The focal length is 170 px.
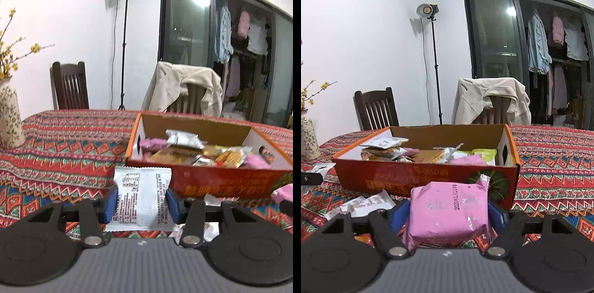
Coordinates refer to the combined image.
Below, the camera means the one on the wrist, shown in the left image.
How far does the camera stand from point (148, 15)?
4.844 ft

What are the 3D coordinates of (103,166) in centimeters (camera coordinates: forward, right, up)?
(32.8, -8.6, -3.9)

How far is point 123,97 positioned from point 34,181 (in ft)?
5.518

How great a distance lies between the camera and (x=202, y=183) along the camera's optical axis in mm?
235

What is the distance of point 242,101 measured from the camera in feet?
11.492

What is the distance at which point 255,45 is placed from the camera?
7.055 feet

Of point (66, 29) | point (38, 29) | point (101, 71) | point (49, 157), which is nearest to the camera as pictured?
point (49, 157)

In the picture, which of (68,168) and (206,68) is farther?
(206,68)

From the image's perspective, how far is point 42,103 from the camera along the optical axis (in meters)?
0.668

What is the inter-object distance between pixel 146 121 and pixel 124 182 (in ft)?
0.986

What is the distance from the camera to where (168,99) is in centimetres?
117.0

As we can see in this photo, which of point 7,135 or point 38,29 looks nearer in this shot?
point 7,135

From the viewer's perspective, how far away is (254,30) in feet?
6.526

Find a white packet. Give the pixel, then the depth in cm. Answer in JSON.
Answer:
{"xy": [142, 198], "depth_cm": 13.7}

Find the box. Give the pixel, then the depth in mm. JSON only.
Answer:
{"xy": [223, 183], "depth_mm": 234}

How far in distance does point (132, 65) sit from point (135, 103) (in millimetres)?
444

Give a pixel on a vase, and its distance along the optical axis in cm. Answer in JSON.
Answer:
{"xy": [7, 117], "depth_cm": 31.9}

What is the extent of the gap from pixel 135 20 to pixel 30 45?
1.418 meters

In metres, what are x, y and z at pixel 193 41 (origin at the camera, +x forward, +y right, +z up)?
(1.779, 0.601, 1.321)

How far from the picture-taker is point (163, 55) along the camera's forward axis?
178.8 centimetres
